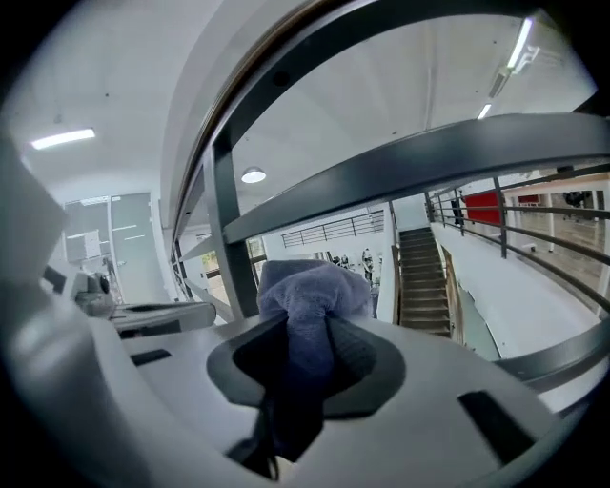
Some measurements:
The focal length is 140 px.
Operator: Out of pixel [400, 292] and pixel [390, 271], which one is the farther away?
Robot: pixel [400, 292]
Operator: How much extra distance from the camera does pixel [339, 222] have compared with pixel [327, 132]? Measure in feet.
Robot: 9.7 feet
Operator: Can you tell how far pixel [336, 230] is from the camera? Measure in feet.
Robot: 22.6 feet
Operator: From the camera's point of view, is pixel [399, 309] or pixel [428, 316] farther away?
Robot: pixel [399, 309]
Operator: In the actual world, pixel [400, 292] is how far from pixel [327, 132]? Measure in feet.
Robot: 17.2 feet
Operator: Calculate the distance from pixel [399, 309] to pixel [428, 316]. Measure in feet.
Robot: 2.5 feet
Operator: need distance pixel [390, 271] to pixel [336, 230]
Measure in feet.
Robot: 13.7 feet
